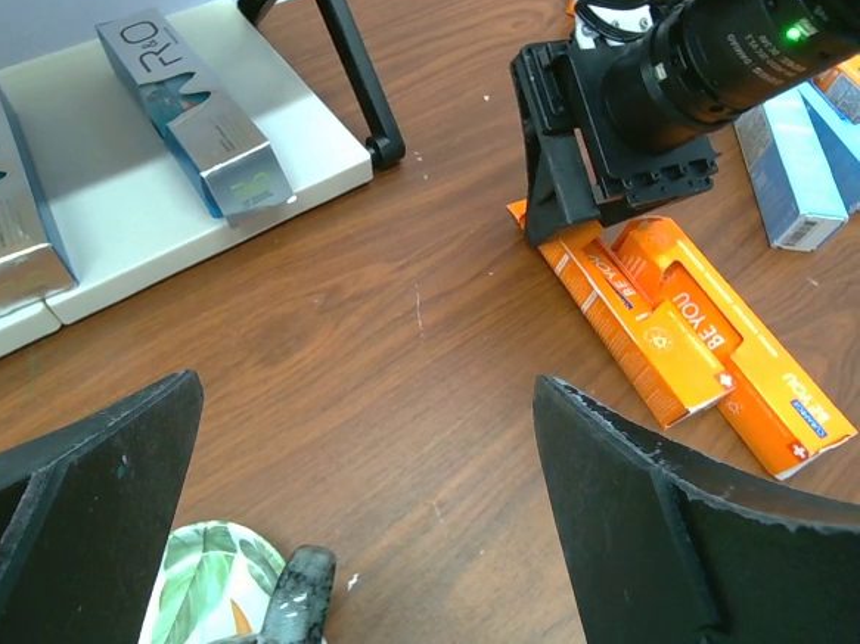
1. Starting at the middle of the photo, does the path to the metallic toothpaste box at <12, 264> head towards or away from the left border?
(A) towards (B) away from
A
2. If the robot turns its camera a little to the right, does the orange box at <776, 408> move toward the middle of the view?
(A) no (B) yes
B
3. To drag the metallic toothpaste box at <12, 264> away from the centre of the photo, which way should it be pulled, right or left?
(A) right (B) left
B
